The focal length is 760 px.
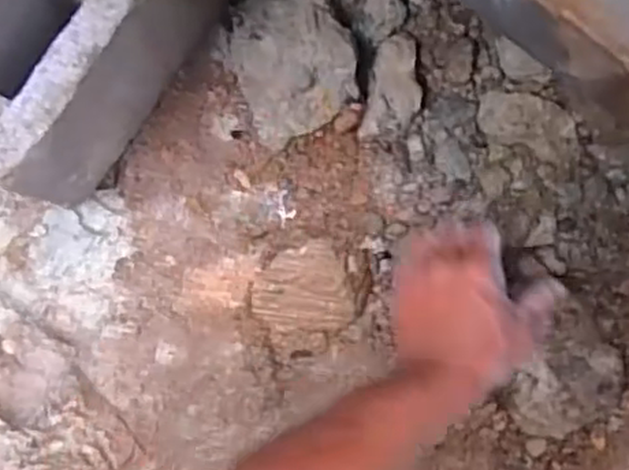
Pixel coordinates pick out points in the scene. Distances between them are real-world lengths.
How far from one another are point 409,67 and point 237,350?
27.3cm

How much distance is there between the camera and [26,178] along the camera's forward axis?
45.5cm

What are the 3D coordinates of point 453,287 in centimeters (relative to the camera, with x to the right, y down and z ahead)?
(9.7, 3.7, 53.5)

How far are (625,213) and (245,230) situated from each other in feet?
1.09

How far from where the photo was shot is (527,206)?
2.105ft

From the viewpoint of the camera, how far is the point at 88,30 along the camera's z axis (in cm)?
44.2

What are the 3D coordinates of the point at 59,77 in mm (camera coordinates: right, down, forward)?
(-149, -92, 440)

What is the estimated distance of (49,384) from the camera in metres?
0.62

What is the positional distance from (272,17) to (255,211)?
0.525 feet

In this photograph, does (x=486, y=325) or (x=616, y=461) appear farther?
(x=616, y=461)

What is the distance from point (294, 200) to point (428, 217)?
0.11 meters

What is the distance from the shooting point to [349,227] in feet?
2.12

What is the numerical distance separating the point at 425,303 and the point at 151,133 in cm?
27.2

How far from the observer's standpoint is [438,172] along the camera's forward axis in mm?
643

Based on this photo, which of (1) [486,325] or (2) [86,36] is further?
(1) [486,325]

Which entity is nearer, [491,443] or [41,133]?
[41,133]

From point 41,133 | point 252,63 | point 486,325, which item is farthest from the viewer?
point 252,63

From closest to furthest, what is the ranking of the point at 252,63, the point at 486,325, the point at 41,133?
the point at 41,133 < the point at 486,325 < the point at 252,63

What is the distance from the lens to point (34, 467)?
23.83 inches

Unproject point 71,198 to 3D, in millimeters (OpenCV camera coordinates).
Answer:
(-178, -27, 555)

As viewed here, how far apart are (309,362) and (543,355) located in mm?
191

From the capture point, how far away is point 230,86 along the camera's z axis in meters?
0.62

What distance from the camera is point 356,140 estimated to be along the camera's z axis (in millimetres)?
645
